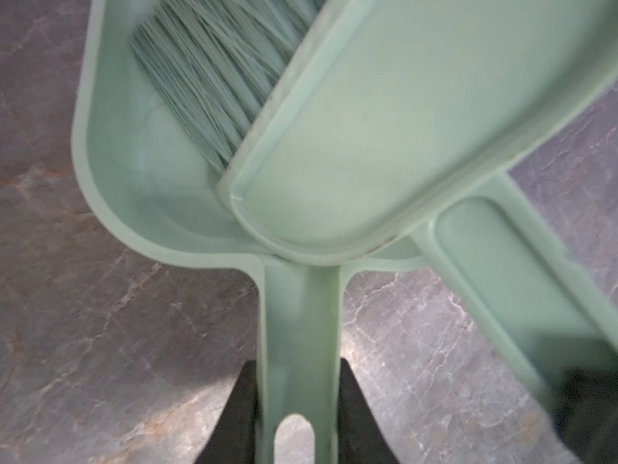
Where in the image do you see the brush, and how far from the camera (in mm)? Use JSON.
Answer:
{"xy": [376, 132], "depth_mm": 63}

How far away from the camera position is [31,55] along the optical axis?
0.289ft

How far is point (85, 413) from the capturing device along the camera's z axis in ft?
0.316

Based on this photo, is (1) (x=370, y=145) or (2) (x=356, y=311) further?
(2) (x=356, y=311)

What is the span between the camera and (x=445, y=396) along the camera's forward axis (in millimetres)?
149

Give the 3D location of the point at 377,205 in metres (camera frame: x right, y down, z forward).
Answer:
(0.017, -0.006, 0.067)

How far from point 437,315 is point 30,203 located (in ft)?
0.617

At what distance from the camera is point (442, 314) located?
0.147 meters

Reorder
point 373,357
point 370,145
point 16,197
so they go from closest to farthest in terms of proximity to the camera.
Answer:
point 370,145, point 16,197, point 373,357

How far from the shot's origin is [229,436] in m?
0.062

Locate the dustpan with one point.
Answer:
(138, 181)

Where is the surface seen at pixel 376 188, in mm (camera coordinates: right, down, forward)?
(16, -10, 66)

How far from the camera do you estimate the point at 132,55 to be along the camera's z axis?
0.096 metres

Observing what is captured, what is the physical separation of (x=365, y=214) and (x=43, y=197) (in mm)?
117

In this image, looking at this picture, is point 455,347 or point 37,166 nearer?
point 37,166

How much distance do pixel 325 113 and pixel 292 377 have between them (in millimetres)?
71

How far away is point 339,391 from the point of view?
0.076 m

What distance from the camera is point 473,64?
5.3 centimetres

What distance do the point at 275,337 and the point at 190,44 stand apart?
0.104 metres
